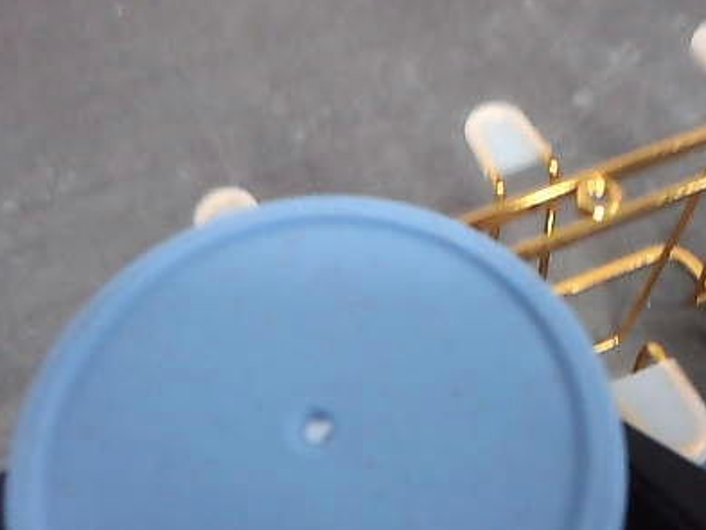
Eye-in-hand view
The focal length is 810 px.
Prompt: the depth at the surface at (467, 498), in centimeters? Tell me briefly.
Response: In this image, the depth of the surface at (467, 498) is roughly 7.7 cm.

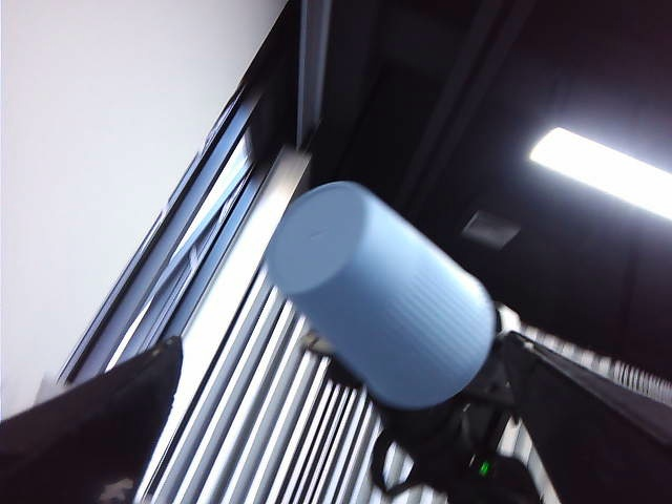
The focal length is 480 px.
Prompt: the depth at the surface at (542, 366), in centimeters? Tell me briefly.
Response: In this image, the depth of the surface at (542, 366) is roughly 11.1 cm.

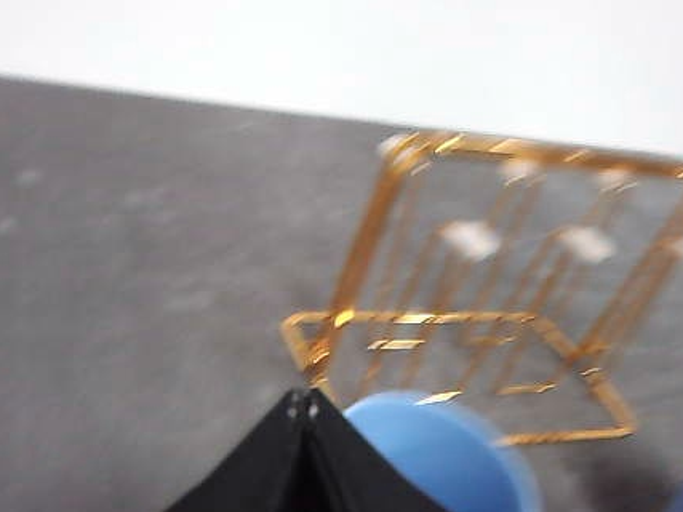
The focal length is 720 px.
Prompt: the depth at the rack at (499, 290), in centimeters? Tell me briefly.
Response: In this image, the depth of the rack at (499, 290) is roughly 63.9 cm.

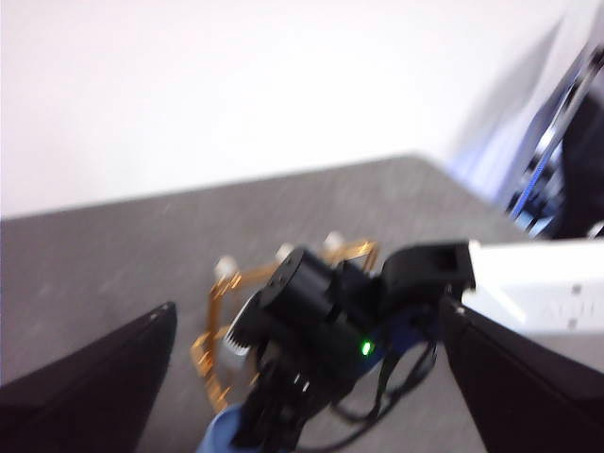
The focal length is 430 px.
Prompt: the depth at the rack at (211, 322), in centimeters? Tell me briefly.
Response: In this image, the depth of the rack at (211, 322) is roughly 51.5 cm.

